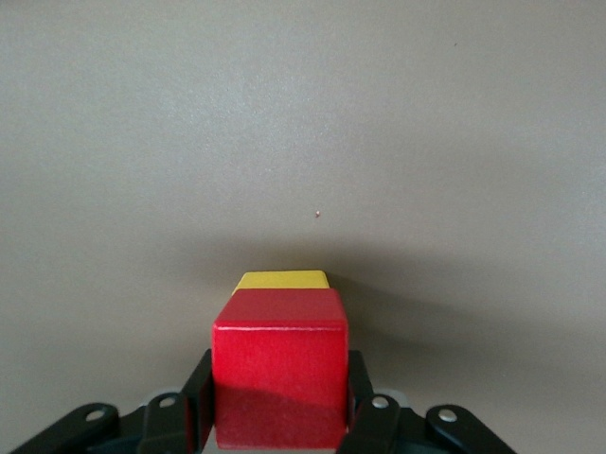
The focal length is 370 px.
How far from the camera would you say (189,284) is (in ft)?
0.74

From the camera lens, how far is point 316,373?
137 mm

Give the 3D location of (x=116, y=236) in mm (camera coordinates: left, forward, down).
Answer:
(114, 221, 4)

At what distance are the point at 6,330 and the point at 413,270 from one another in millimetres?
256

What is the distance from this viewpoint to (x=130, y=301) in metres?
0.23

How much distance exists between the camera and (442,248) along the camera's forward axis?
227mm

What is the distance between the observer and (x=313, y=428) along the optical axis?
0.14 metres

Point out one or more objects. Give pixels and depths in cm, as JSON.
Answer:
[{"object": "yellow cube", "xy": [281, 280], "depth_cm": 20.3}, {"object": "red block", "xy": [279, 369], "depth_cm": 13.7}]

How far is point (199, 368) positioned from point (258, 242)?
0.10m

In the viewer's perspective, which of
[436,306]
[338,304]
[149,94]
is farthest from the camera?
[436,306]

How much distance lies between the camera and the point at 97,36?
0.21 metres

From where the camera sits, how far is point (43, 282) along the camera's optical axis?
22.3 cm

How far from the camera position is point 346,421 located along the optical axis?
13.8 centimetres

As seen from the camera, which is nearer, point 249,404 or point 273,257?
point 249,404

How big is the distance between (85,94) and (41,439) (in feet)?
0.61

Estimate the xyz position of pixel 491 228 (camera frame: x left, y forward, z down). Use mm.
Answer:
(-115, 227, -2)

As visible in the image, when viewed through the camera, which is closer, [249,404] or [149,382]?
[249,404]

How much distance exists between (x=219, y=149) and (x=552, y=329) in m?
0.24
